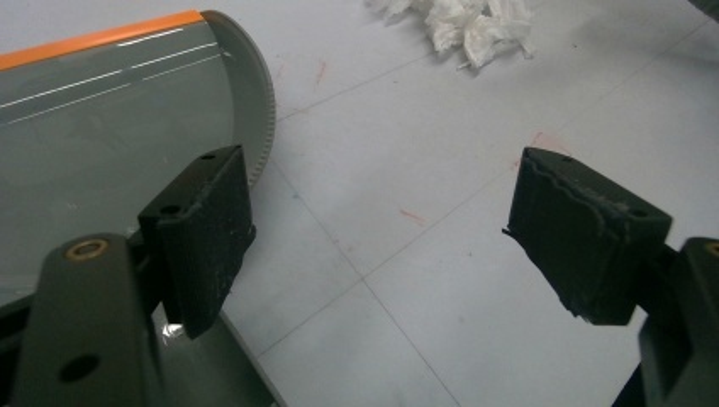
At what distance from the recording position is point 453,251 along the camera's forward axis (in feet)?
0.572

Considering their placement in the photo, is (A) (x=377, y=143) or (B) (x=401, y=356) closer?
(B) (x=401, y=356)

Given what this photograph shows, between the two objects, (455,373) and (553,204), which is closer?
(553,204)

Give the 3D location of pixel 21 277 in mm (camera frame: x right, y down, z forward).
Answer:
(-123, 27, 133)

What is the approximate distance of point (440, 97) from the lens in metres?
0.223

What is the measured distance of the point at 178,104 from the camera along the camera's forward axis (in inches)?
7.29

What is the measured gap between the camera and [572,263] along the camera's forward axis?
0.081 m

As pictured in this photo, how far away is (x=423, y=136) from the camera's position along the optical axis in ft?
0.674

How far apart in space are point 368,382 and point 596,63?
27.9cm

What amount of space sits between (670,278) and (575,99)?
0.219m

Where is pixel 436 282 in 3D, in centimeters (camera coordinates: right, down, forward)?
(3.6, 3.6, 16.5)

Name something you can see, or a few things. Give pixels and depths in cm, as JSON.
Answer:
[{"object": "scraps", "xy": [462, 21], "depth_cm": 23.6}]

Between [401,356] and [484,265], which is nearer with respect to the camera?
[401,356]

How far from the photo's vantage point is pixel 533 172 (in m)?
0.091

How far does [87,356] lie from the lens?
4.9 cm

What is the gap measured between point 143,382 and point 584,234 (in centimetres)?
8.3

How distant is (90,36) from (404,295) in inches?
7.93

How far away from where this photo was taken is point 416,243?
173 mm
